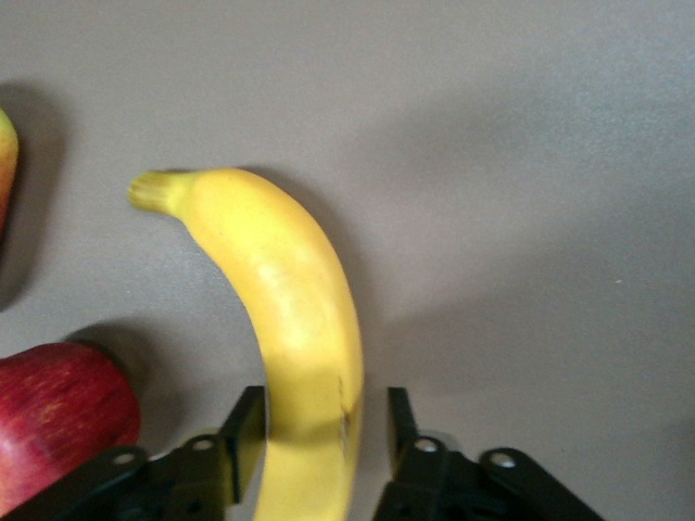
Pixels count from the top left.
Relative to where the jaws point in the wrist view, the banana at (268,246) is 2.8 inches up.
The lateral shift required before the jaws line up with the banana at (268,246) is 0.7 inches to the left.
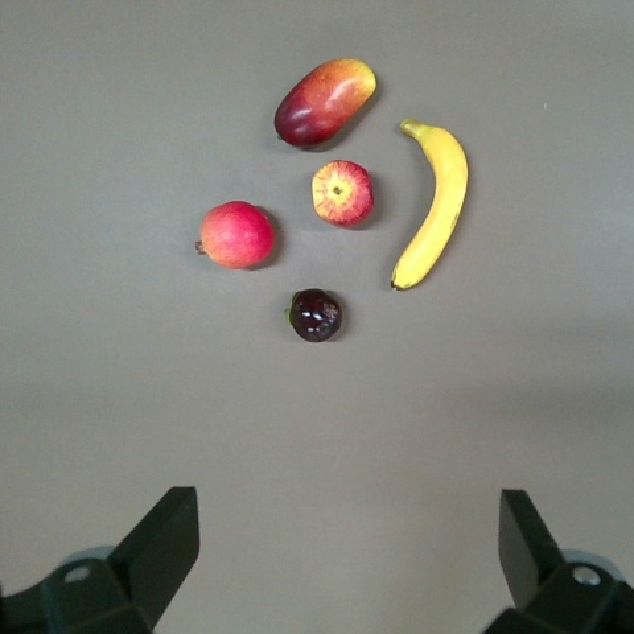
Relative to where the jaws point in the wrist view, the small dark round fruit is 1.6 inches up.
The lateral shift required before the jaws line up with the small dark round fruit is 2.4 inches to the left.
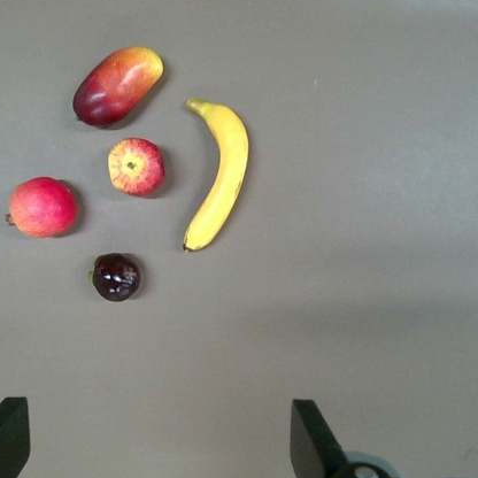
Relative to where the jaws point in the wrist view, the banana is 7.0 inches up.
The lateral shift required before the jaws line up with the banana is 2.3 inches to the right.
